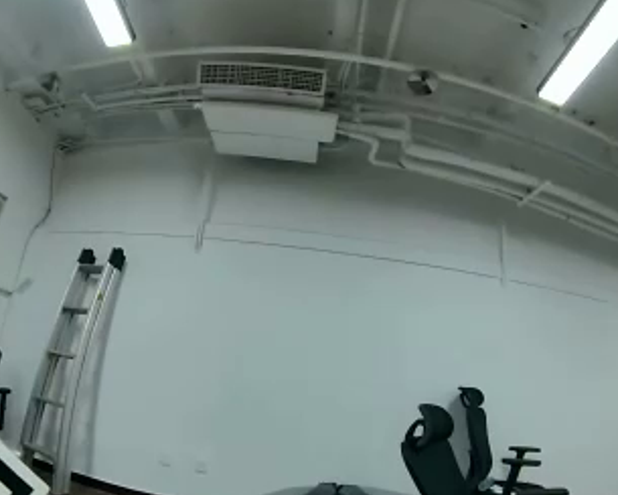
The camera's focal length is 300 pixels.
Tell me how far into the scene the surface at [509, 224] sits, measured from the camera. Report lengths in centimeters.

249.6 cm from the camera.

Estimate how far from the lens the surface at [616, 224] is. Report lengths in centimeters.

Its depth is about 214.0 cm.

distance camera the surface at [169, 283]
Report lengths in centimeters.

225.7 cm from the camera.

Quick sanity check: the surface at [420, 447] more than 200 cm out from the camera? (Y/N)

N.

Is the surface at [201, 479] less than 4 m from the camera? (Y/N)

Y.

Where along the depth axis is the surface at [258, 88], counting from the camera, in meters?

It's about 2.068 m away.

